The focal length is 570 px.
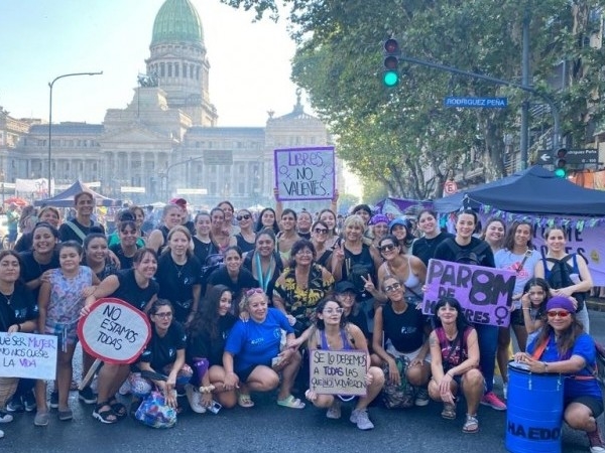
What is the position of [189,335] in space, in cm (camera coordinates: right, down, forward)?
(-106, 102, 527)

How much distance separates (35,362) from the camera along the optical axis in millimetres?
4473

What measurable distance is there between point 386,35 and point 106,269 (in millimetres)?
13472

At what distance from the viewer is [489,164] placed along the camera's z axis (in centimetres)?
1822

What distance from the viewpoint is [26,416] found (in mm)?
4903

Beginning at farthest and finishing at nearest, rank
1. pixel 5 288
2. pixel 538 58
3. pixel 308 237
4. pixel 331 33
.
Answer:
1. pixel 331 33
2. pixel 538 58
3. pixel 308 237
4. pixel 5 288

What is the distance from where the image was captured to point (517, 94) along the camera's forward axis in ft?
44.1

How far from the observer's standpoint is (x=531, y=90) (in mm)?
12052

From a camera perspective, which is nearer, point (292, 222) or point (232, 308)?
point (232, 308)

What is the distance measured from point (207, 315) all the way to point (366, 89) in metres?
15.3

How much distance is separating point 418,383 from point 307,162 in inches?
162

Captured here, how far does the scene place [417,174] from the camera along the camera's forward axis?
3266 cm

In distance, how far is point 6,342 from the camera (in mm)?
4399

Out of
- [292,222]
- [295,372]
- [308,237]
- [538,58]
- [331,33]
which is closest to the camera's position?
[295,372]

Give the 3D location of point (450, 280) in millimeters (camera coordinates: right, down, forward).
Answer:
(1383, 506, 5407)

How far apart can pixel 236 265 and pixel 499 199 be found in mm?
5156

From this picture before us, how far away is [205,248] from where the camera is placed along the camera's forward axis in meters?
6.63

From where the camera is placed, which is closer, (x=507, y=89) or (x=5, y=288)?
(x=5, y=288)

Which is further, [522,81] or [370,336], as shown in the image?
[522,81]

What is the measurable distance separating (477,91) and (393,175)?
19.1m

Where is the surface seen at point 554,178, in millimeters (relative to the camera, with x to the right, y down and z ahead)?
(4067, -776, 9419)

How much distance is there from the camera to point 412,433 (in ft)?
15.8

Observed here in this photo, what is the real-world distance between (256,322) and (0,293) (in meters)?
2.21
